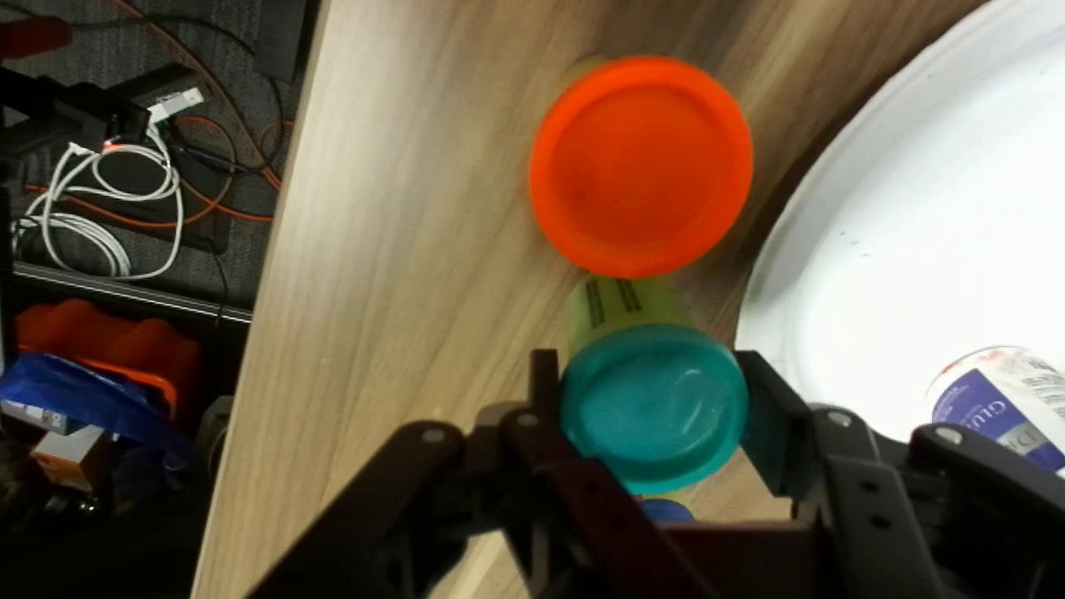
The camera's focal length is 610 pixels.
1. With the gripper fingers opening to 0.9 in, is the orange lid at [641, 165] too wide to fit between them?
yep
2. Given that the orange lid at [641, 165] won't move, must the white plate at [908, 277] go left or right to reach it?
left
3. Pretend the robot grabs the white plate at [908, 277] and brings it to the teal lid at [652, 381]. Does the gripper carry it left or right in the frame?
left
